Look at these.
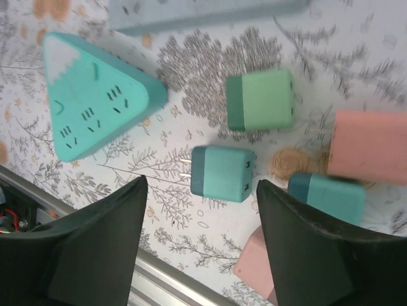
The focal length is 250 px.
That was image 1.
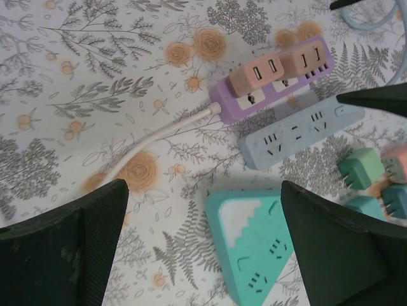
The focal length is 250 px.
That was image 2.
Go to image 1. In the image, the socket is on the left.
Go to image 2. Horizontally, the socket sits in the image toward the right.
